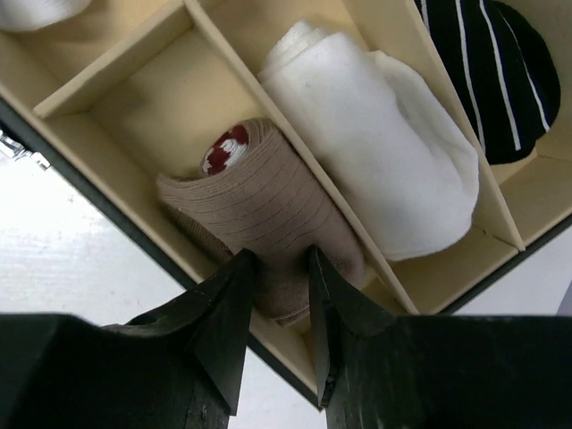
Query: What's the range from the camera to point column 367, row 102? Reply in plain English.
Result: The camera sees point column 367, row 102 at a depth of 0.128 metres.
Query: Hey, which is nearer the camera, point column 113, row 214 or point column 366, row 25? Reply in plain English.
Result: Weighing point column 113, row 214 against point column 366, row 25 for camera distance, the nearer is point column 113, row 214.
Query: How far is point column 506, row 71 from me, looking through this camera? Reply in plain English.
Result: Along the camera's viewing axis, point column 506, row 71 is 0.138 metres out.
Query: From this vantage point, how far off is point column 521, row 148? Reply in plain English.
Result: From the lens, point column 521, row 148 is about 0.152 metres away.
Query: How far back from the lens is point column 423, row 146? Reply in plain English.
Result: Measured from the camera, point column 423, row 146 is 0.136 metres away.
